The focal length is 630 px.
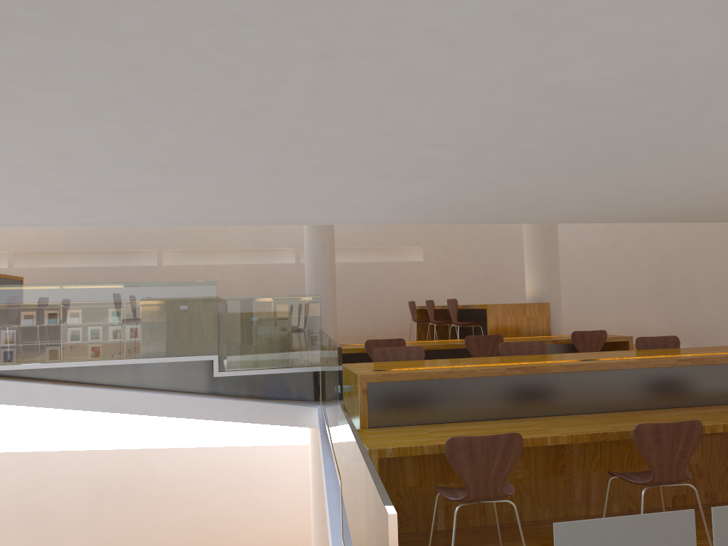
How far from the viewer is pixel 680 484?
3.21 meters

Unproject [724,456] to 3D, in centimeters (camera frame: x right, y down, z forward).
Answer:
(230, 117, 403)

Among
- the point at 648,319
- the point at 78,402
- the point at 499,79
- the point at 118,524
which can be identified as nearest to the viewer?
the point at 499,79

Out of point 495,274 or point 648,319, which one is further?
point 495,274

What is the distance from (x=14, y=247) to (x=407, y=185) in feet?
33.0

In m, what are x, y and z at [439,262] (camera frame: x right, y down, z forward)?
(1.31, -0.18, 10.91)

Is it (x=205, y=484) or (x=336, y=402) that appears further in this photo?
(x=205, y=484)

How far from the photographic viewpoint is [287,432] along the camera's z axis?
10395mm

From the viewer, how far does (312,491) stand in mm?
8552

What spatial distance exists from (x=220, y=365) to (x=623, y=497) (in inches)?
160

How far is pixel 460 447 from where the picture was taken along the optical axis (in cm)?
294

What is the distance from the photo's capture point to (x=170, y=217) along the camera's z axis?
1.58 metres

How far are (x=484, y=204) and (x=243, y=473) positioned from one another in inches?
374

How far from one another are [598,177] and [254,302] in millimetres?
5669

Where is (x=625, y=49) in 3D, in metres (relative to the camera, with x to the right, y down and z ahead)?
(0.25, -0.21, 0.60)

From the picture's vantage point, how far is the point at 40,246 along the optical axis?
9.76 m

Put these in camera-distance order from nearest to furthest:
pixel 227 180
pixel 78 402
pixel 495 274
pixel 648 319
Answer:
pixel 227 180 < pixel 78 402 < pixel 648 319 < pixel 495 274

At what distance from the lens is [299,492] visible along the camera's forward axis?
404 inches

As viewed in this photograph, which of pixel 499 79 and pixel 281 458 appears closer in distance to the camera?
pixel 499 79

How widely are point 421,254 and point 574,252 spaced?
2517mm

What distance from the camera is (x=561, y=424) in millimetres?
3601

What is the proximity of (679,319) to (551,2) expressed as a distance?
8206 millimetres

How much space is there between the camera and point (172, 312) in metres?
6.42
